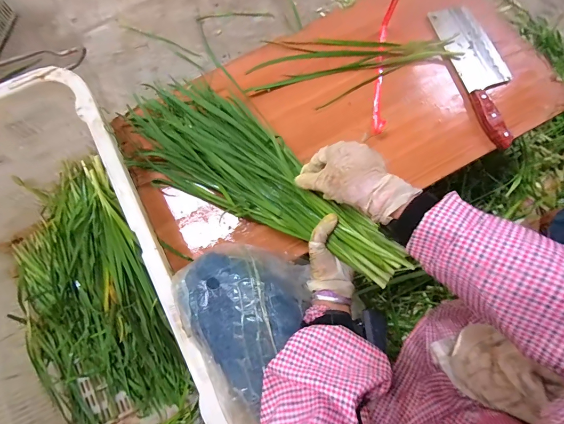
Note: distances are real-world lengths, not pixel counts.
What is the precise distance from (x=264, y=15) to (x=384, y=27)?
19.80 inches

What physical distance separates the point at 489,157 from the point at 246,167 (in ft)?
1.67

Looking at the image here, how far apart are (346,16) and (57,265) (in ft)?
2.63

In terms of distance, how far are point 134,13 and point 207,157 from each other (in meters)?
0.78

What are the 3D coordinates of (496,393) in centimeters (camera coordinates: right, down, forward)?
(25.1, 21.2, 37.2)

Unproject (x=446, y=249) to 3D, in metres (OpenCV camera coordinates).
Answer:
(0.162, 0.036, 0.312)

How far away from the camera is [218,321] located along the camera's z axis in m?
0.37

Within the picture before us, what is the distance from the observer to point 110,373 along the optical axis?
0.68 metres

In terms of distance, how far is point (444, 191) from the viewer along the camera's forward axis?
637 millimetres

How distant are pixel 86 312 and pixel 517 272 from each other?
0.75m

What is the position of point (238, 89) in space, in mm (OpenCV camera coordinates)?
(-79, -223, 580)

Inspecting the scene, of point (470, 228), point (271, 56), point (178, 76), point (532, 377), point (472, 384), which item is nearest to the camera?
point (470, 228)

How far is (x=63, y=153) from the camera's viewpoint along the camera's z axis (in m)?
0.64

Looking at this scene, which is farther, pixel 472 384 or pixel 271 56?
pixel 271 56

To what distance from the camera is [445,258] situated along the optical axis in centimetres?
31.4

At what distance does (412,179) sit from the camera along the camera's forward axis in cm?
52.9

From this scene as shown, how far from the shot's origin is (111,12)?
0.98 meters

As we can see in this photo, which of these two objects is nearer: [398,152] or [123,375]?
[398,152]

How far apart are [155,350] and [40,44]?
37.93 inches

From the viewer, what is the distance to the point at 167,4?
0.99 meters

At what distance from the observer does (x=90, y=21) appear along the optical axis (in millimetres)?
978

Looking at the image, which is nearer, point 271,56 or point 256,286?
point 256,286

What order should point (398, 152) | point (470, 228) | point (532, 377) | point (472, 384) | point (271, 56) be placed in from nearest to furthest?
point (470, 228), point (532, 377), point (472, 384), point (398, 152), point (271, 56)
